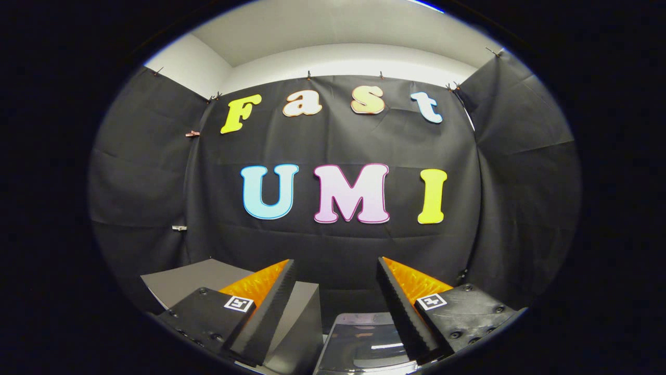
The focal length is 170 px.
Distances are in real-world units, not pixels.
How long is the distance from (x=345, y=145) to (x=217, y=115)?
1.096m

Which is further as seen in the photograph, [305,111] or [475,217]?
[305,111]

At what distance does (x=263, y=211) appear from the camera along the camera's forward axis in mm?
825

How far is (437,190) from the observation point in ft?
2.356

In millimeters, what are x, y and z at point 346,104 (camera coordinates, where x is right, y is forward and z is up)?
(48, 806, 559)

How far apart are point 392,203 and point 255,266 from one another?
2.730 ft

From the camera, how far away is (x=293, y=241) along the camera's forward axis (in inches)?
30.99

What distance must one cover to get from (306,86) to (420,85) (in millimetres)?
724

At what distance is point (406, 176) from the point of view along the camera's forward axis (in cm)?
74.2

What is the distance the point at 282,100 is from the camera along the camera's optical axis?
880 millimetres

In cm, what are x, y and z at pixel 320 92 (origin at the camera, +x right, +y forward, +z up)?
(-9.8, 83.4, 68.9)

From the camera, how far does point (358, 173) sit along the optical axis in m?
0.772

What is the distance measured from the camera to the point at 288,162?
83.2 cm

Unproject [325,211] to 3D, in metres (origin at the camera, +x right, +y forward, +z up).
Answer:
(-0.052, 0.777, -0.091)

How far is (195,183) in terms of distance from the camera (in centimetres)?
93.2

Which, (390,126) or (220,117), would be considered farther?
(220,117)

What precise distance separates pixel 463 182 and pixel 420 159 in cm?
27.8

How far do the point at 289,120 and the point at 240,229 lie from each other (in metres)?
0.758

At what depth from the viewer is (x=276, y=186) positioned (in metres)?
0.826

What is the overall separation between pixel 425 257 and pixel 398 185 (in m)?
0.432

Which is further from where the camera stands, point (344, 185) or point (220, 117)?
point (220, 117)
